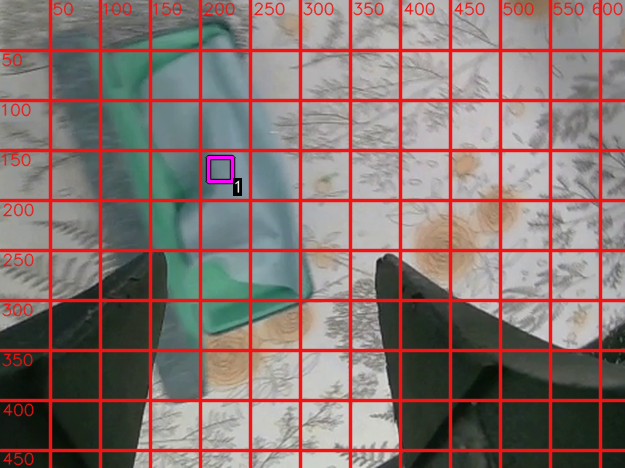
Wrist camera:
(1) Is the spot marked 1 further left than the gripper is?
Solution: yep
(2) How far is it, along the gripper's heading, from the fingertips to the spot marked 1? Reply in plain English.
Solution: 11.6 cm from the fingertips.
